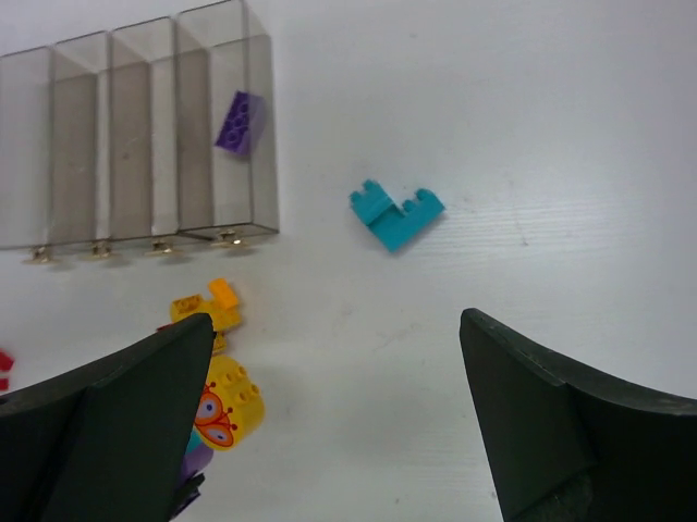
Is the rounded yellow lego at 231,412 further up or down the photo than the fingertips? Down.
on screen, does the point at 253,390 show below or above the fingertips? Below.
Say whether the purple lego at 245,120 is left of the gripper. Yep.
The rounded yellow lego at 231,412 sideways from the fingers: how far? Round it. Left by 3 in.
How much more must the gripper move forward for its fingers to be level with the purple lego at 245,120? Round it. Approx. 12 in.
